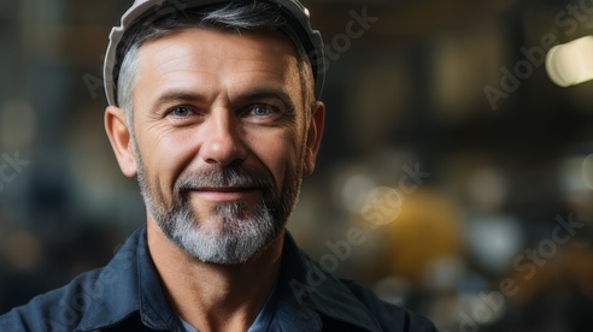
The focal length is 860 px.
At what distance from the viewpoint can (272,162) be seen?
1.45 meters

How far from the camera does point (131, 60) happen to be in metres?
1.50

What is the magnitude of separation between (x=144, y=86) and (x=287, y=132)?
258 mm

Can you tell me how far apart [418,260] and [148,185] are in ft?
24.9

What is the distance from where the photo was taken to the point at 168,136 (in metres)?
1.44

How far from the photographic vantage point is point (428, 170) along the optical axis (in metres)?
10.8

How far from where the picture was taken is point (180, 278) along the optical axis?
1.52 m

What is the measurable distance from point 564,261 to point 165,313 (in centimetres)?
566

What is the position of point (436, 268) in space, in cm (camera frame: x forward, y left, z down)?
(844, -135, 100)

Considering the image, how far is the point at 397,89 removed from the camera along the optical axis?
1122cm

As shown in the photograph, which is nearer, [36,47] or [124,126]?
[124,126]

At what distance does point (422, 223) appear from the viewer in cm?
929

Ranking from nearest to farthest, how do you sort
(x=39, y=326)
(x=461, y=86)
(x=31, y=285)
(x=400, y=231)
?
(x=39, y=326) → (x=31, y=285) → (x=400, y=231) → (x=461, y=86)

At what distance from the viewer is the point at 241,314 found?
5.06 feet

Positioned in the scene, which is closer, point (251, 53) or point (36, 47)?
point (251, 53)

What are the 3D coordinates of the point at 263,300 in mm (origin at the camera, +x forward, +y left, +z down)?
(1572, 61, 247)

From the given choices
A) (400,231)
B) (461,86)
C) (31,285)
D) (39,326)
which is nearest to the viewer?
(39,326)

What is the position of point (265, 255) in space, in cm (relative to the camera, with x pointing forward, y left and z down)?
(155, 6, 16)

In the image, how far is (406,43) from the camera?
1131 centimetres

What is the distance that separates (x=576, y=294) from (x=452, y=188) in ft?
13.5

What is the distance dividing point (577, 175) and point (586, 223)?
2089mm

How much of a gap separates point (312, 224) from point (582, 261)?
12.3 feet
